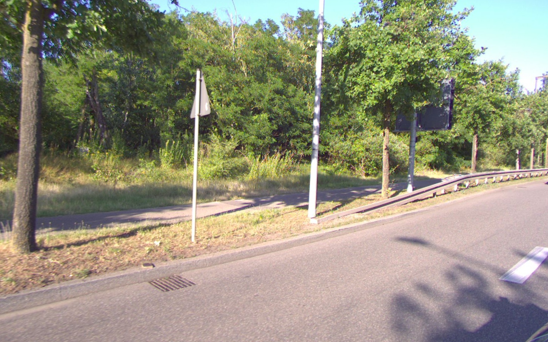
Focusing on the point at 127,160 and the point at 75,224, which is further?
the point at 127,160

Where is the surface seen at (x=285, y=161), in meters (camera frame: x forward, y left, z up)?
(21.76, -0.61, 0.54)

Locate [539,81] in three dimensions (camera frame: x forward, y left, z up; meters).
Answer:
(33.54, -22.22, 7.27)

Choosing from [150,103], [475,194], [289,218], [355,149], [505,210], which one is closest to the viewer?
[289,218]

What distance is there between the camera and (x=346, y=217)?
9.02 m

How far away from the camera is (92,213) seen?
8.14 m

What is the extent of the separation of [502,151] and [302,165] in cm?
3971

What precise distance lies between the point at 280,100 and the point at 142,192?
13.2 metres

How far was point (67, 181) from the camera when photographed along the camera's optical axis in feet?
36.3

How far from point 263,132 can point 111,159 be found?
8.39 meters

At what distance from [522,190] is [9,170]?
73.2ft

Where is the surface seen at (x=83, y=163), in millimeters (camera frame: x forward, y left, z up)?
(13894, 7448, 295)

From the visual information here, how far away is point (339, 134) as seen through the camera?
23.8 m

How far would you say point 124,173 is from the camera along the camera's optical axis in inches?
576

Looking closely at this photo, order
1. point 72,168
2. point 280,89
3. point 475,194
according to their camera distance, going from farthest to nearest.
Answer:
point 280,89
point 475,194
point 72,168

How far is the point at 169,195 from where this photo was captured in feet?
37.8

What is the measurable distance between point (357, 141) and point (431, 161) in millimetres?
11946

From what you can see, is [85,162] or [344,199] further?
[85,162]

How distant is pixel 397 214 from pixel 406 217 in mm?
439

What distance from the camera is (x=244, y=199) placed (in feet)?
38.4

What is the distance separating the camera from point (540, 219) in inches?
413

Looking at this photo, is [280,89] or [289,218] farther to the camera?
[280,89]

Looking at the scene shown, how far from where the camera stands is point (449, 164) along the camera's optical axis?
3379 centimetres
